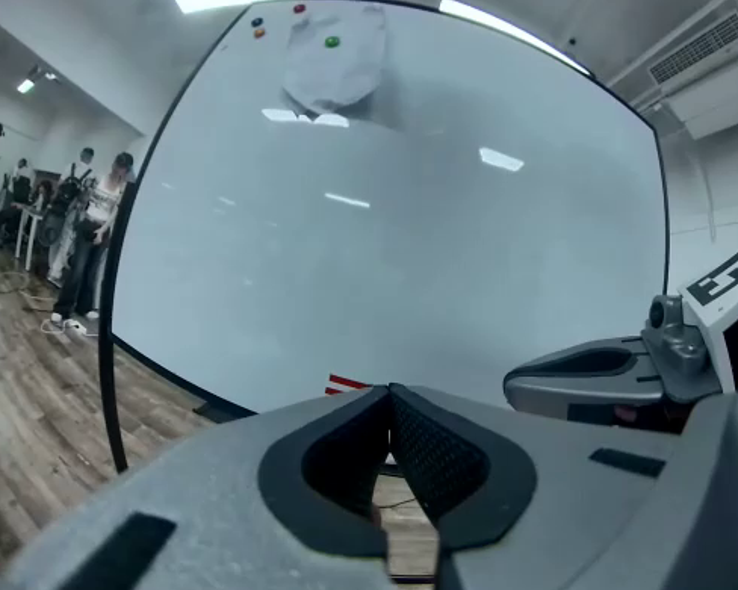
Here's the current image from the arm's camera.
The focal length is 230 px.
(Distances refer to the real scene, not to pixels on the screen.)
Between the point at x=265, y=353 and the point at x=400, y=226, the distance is twenty-seven centimetres.
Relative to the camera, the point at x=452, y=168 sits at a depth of thirty centimetres.
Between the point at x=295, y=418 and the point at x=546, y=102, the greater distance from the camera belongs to the point at x=546, y=102.
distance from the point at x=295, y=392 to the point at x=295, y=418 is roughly twenty-eight centimetres
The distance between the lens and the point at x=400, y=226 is thirty-one centimetres.
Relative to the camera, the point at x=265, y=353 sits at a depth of thirty-three centimetres.
